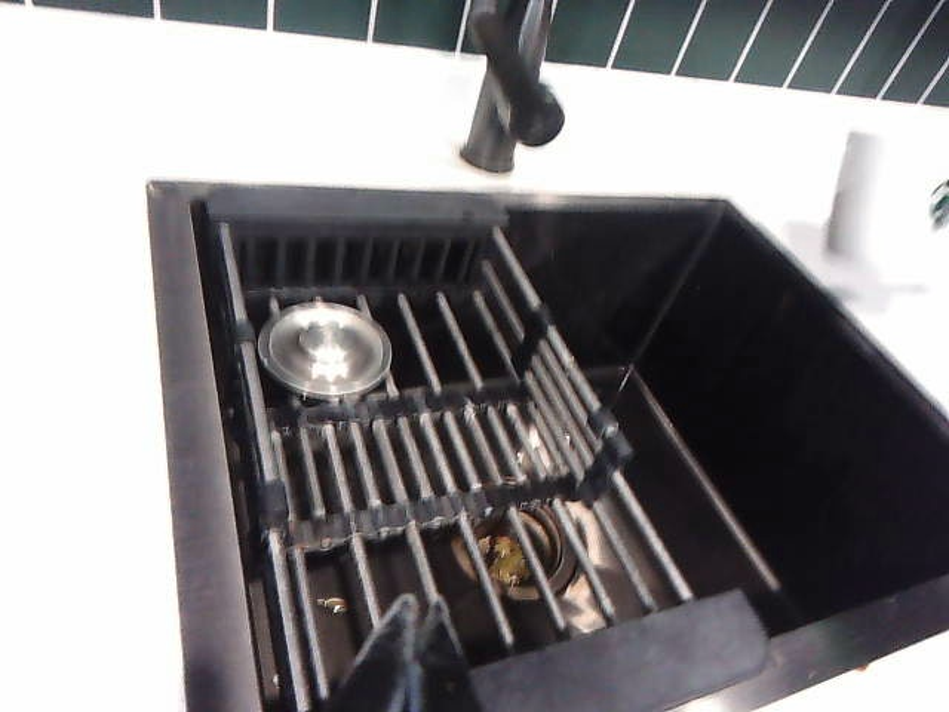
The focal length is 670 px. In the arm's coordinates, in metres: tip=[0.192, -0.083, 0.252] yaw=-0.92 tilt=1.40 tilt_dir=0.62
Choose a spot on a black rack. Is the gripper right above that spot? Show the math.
Black rack: at (447, 447)
Spot straight below the gripper: below the image
Offset right in the image ≈ 0.027 m
Offset up in the image ≈ 0.257 m
Image right, in the arm's axes = (cos(yaw), sin(yaw)) = (cos(-0.92), sin(-0.92)) = (0.606, -0.796)
Image up, in the arm's axes = (-sin(yaw), cos(yaw)) = (0.796, 0.606)
Move = offset right * image right + offset up * image up = 0.027 * (0.606, -0.796) + 0.257 * (0.796, 0.606) = (0.221, 0.134) m
New position = tip + move = (0.192, -0.083) + (0.221, 0.134) = (0.413, 0.051) m
Distance to move = sqrt(0.221^2 + 0.134^2) = 0.258 m
Lined up (within 0.02 m)? 0.258 >= 0.02, so no
